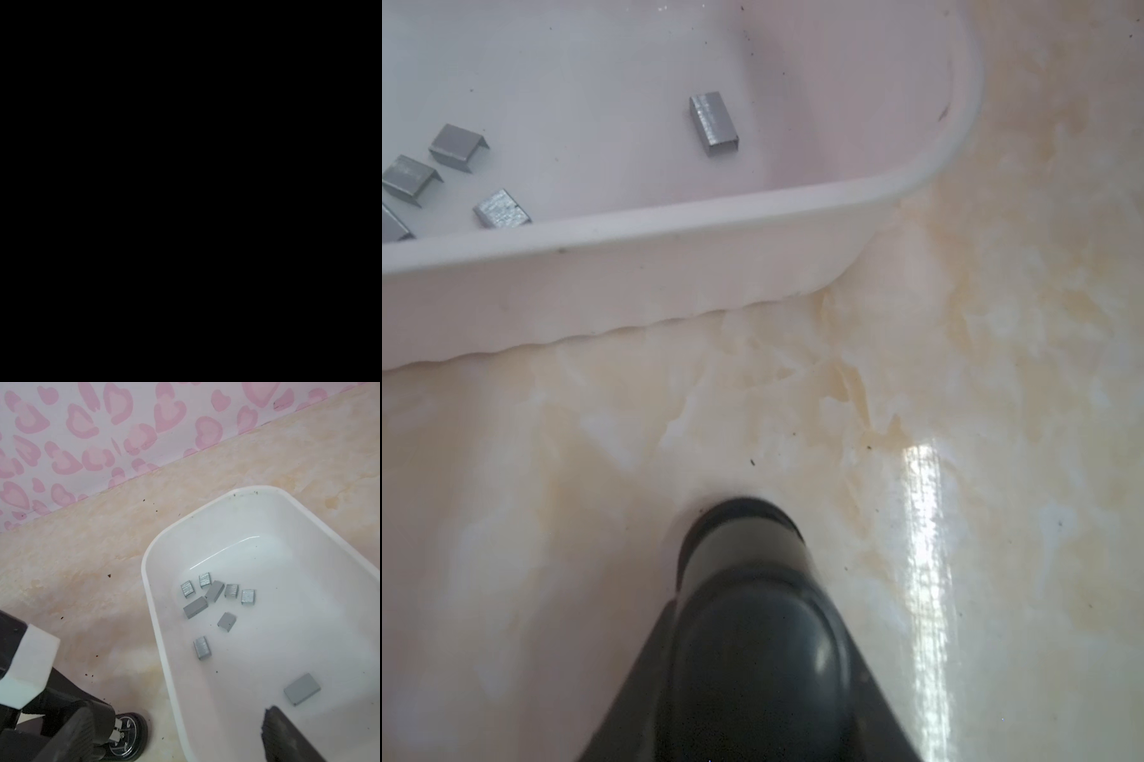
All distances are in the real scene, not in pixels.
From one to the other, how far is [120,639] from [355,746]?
0.780ft

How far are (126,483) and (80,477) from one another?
0.130 meters

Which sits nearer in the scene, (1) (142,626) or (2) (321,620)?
(2) (321,620)

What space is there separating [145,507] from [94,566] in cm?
13.7

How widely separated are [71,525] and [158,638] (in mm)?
424

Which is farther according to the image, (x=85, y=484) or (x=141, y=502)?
(x=85, y=484)

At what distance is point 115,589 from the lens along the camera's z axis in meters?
0.361

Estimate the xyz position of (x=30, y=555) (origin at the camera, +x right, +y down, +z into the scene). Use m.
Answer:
(-0.340, -0.033, 0.518)

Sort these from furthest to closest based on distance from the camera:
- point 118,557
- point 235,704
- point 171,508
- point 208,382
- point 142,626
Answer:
1. point 208,382
2. point 171,508
3. point 118,557
4. point 142,626
5. point 235,704

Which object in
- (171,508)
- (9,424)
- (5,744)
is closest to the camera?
(5,744)

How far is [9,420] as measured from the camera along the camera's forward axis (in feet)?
1.643

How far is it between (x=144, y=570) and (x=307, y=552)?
162mm

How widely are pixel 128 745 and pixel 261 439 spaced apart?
0.466m

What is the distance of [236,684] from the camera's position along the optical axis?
22.6 cm

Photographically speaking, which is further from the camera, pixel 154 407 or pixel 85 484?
pixel 85 484

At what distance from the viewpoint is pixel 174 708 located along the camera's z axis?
0.168 m

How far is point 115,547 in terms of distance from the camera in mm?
423

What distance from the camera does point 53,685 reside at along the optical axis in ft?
0.616

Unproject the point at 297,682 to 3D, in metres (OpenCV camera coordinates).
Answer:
(0.086, 0.084, 0.208)

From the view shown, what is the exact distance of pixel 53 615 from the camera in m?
0.377

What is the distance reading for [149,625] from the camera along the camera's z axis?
11.93 inches

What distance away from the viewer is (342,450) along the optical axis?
1.195 ft

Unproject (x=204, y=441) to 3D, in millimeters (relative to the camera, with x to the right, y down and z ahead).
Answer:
(28, -256, 536)
